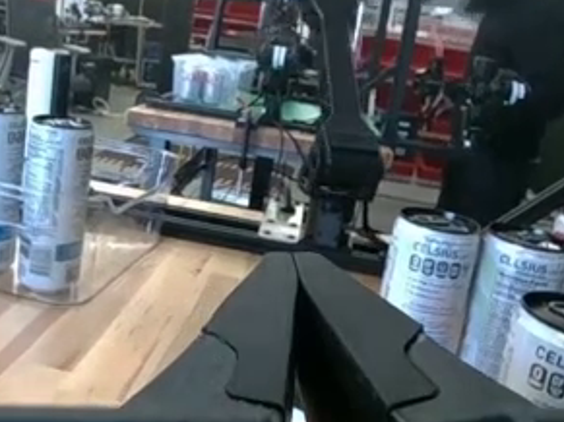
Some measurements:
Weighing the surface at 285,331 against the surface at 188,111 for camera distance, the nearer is the surface at 285,331.
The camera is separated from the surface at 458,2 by 499 mm.
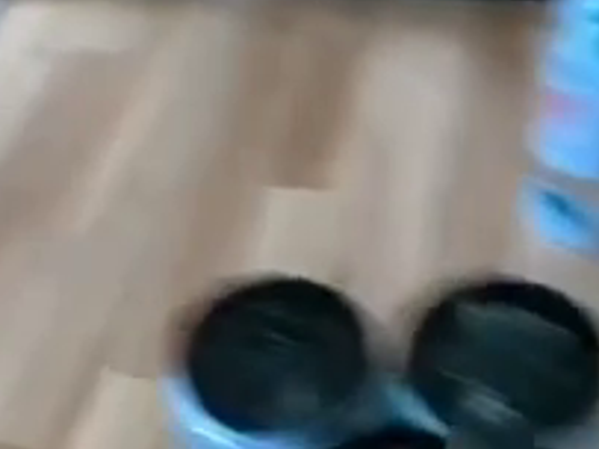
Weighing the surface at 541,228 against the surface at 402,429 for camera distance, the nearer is the surface at 402,429.
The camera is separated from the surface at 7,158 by 566 mm.
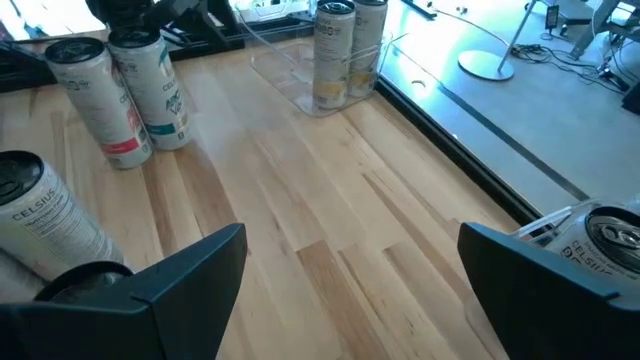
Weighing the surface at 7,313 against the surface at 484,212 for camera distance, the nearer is the surface at 7,313.
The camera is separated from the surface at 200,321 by 76 mm.
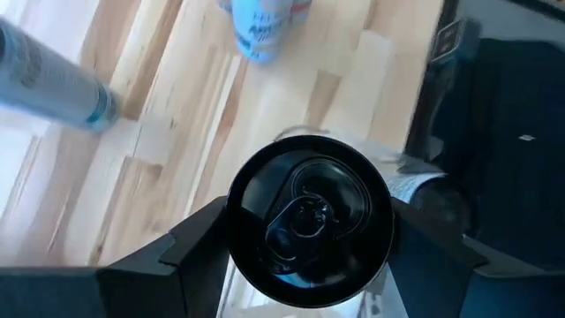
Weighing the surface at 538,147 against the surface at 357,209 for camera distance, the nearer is the surface at 357,209.
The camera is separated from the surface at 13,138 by 308 mm.
